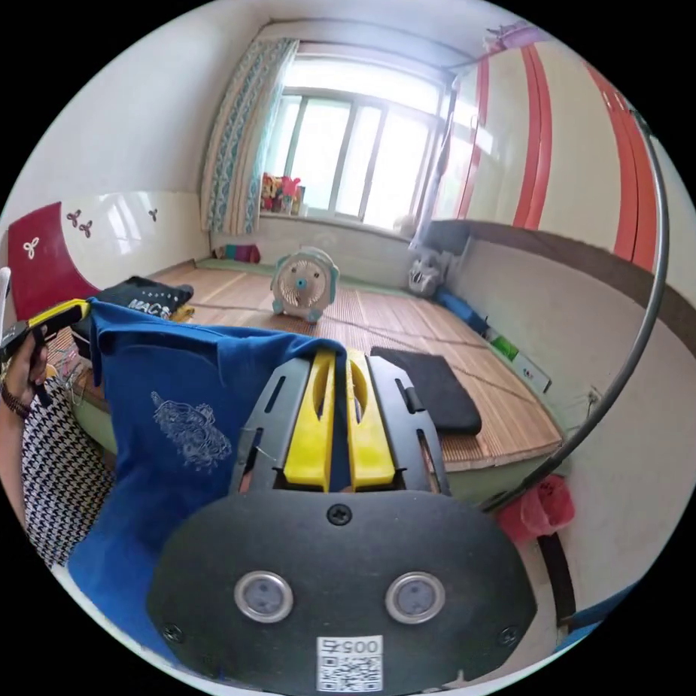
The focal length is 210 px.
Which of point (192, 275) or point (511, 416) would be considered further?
point (192, 275)

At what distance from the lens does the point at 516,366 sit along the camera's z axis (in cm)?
123.4

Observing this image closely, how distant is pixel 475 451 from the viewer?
560 millimetres

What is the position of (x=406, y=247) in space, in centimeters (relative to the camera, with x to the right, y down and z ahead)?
(62.1, -106.5, 205.5)

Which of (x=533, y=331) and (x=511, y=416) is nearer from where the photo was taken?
(x=511, y=416)

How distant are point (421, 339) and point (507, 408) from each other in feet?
1.947

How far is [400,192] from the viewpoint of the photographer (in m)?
2.000

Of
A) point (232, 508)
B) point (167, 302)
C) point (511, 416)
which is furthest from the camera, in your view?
point (511, 416)

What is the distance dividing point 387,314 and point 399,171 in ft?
6.125

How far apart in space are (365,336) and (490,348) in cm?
93.6

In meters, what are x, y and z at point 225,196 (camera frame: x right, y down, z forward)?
(-1.239, -1.544, 1.611)

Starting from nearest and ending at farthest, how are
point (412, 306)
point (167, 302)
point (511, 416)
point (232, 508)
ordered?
point (232, 508) → point (167, 302) → point (511, 416) → point (412, 306)

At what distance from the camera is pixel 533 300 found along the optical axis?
1.139 metres

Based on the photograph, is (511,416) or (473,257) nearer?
(511,416)

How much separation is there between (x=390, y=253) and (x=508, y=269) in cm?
116.9

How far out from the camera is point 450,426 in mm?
577

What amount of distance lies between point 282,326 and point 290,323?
0.049 metres

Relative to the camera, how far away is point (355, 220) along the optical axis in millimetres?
2151

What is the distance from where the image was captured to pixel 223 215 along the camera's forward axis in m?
1.705

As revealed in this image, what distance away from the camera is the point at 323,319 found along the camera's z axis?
3.861 ft

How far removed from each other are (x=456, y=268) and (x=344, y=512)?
239.8 centimetres

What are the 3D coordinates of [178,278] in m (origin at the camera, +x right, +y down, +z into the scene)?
(-1.411, -0.590, 1.375)

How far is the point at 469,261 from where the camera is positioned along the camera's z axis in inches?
70.87
